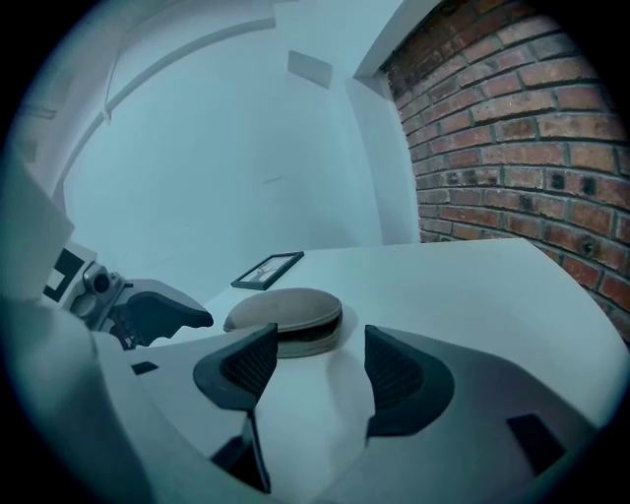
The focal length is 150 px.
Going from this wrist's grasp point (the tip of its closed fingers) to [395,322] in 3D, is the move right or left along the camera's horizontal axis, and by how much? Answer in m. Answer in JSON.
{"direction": "right", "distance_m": 0.109}

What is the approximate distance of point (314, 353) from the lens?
0.518 feet

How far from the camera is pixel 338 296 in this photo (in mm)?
254

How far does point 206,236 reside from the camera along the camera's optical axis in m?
0.616

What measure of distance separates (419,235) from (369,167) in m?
0.377

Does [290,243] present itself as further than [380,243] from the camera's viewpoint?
Yes

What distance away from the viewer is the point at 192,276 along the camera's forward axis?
2.147ft

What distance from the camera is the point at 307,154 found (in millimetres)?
591

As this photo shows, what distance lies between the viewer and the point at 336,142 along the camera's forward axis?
59.2 cm

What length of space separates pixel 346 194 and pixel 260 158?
419 millimetres

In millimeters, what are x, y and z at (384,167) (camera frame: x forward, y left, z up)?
(518, -271, 333)

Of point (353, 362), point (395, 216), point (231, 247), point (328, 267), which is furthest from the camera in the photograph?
point (231, 247)

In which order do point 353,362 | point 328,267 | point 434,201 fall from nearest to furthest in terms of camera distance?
point 353,362 → point 328,267 → point 434,201

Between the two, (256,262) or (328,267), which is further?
(256,262)

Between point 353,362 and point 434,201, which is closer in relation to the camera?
point 353,362

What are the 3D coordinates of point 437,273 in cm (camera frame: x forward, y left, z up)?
(22.4, -21.9, -4.0)

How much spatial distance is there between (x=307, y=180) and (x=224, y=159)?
388mm

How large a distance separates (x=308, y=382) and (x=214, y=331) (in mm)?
221

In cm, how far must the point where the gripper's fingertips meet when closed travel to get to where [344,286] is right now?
18.0

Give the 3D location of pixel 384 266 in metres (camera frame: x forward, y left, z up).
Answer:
(0.302, -0.146, -0.032)

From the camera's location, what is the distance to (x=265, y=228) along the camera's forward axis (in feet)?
2.146

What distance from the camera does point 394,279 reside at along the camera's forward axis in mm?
253

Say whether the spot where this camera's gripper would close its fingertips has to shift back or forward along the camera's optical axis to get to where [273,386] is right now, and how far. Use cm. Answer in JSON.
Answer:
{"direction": "forward", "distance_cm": 2.1}

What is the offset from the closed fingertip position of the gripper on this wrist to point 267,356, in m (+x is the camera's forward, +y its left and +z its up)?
(-0.030, 0.023, -0.011)

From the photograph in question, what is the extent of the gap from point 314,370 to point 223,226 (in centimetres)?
68.8

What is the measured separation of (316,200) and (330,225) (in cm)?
13.6

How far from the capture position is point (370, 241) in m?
0.684
